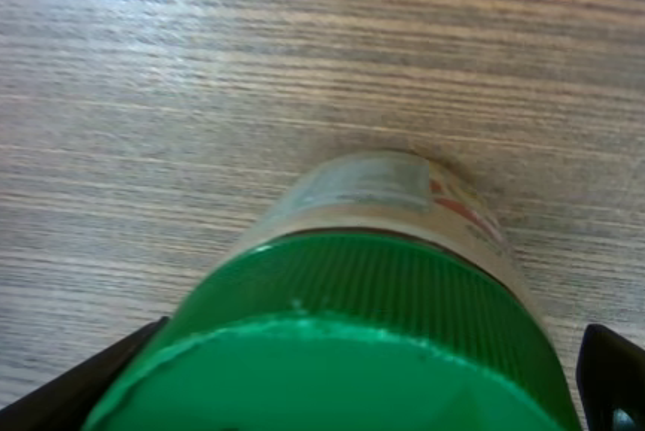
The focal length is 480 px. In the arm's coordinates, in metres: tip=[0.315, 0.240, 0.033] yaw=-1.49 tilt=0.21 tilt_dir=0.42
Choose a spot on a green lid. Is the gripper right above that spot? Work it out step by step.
Green lid: pixel (346, 336)
Spot straight below the gripper: (387, 258)
Offset right in the picture ≈ -0.001 m
Offset up in the picture ≈ 0.025 m (measured in the arm's xy plane; from this camera angle, the point appears below the landing spot)
Picture right, in the arm's axes = (cos(yaw), sin(yaw)) = (cos(-1.49), sin(-1.49)) = (0.081, -0.997)
Picture up, in the arm's axes = (-sin(yaw), cos(yaw)) = (0.997, 0.081)
Move = offset right · picture right + offset up · picture up = -0.001 · (0.081, -0.997) + 0.025 · (0.997, 0.081) = (0.025, 0.003) m
New position = tip + move = (0.315, 0.240) + (0.025, 0.003) = (0.340, 0.243) m
Length of the move = √(0.025² + 0.003²) = 0.025 m
Lined up (within 0.02 m)? 0.025 ≥ 0.02, so no
